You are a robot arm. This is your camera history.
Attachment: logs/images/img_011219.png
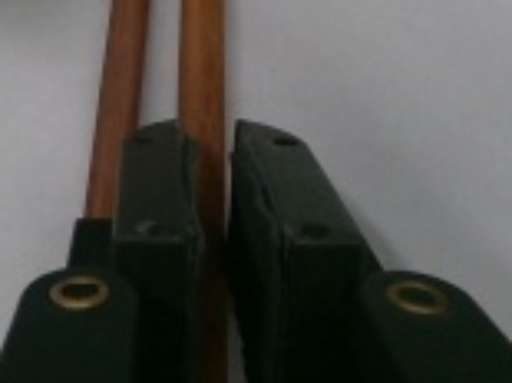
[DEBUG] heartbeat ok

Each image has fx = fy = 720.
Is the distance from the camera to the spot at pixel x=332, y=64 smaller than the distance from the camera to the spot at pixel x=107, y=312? nope
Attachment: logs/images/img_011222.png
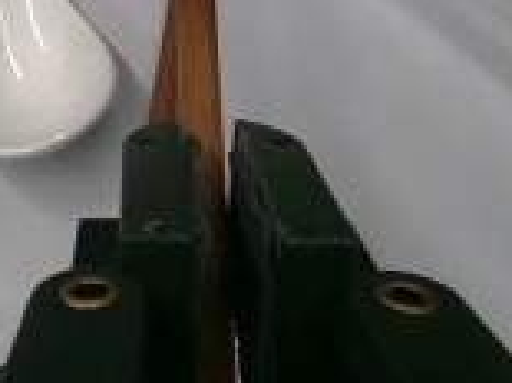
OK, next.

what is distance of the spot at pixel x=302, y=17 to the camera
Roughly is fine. 0.19 metres
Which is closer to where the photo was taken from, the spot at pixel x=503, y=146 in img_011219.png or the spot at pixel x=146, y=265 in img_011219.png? the spot at pixel x=146, y=265 in img_011219.png
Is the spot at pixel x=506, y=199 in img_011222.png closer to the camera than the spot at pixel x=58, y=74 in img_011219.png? nope
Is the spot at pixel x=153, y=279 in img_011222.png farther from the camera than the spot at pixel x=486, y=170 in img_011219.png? nope
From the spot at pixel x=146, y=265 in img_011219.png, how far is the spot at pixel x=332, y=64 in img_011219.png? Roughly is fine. 0.07 metres
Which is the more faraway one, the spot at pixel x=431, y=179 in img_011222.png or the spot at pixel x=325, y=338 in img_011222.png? the spot at pixel x=431, y=179 in img_011222.png
